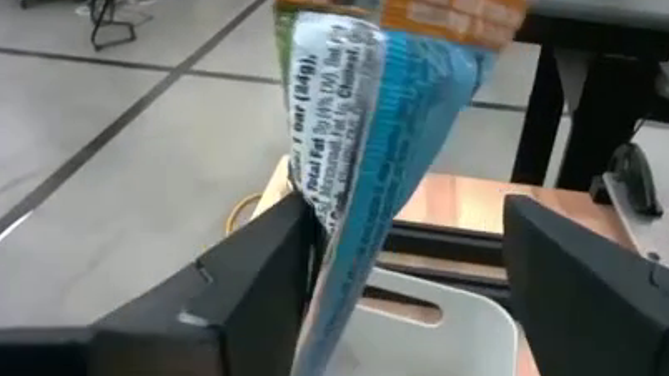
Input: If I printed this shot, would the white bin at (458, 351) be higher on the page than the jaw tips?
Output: No.
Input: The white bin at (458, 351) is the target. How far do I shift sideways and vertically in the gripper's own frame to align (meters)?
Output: right 0.046, down 0.170
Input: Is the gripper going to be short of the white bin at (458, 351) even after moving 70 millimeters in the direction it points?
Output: Yes.
